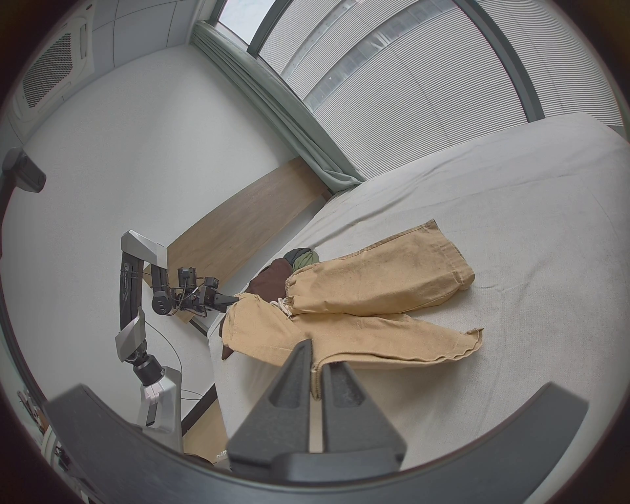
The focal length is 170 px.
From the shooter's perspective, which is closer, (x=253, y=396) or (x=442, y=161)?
(x=253, y=396)

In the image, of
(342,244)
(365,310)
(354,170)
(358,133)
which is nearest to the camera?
(365,310)

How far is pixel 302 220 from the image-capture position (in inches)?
52.78

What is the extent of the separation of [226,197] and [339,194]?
862mm

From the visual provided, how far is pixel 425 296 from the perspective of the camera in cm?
22.2

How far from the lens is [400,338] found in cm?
19.4

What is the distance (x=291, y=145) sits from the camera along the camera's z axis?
4.183 feet

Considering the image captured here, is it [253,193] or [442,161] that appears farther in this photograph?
[253,193]

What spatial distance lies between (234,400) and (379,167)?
4.744ft

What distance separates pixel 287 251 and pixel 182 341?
2.897 feet

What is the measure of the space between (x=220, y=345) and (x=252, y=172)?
1.133 meters

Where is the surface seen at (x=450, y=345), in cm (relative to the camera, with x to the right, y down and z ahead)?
(15.6, 10.5, 14.5)

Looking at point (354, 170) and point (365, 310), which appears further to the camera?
point (354, 170)

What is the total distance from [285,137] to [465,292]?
1.523m

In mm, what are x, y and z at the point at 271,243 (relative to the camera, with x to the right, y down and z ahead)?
(-294, -66, 1173)

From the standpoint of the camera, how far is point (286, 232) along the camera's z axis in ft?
4.105

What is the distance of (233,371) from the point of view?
1.319 ft

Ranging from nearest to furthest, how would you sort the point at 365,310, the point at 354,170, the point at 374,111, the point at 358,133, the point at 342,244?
the point at 365,310, the point at 342,244, the point at 374,111, the point at 358,133, the point at 354,170

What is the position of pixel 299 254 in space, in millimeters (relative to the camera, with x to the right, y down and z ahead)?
(-58, 6, 687)

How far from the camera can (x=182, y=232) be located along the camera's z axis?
2.865ft

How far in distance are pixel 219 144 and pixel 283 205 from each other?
2.235 ft

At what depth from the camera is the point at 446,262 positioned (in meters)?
0.245

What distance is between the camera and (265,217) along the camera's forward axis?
1.150 metres
